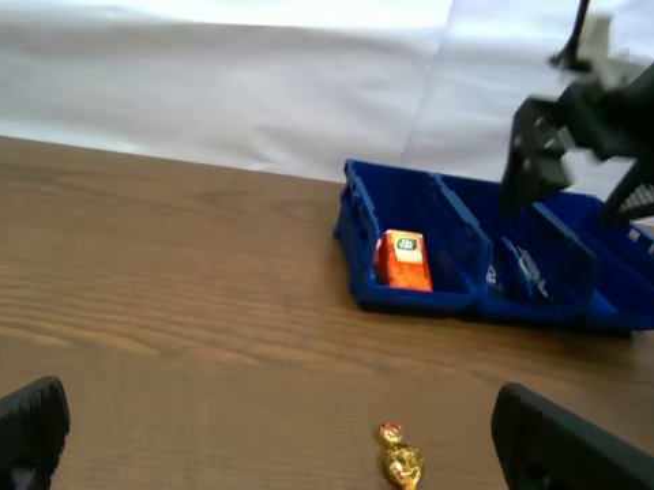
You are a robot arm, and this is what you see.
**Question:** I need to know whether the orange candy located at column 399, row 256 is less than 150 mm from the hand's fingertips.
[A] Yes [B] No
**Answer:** [B] No

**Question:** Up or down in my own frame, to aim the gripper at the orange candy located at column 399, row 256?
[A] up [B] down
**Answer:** [B] down

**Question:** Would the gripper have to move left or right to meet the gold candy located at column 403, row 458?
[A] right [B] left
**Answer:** [A] right

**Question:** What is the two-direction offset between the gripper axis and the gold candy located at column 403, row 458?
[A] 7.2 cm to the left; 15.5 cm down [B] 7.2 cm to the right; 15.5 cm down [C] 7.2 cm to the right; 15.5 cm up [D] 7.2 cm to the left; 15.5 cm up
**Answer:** [B] 7.2 cm to the right; 15.5 cm down

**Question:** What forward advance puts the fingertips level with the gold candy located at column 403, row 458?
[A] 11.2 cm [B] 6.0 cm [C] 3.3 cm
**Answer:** [A] 11.2 cm

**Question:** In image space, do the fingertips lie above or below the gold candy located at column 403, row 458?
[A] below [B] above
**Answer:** [B] above

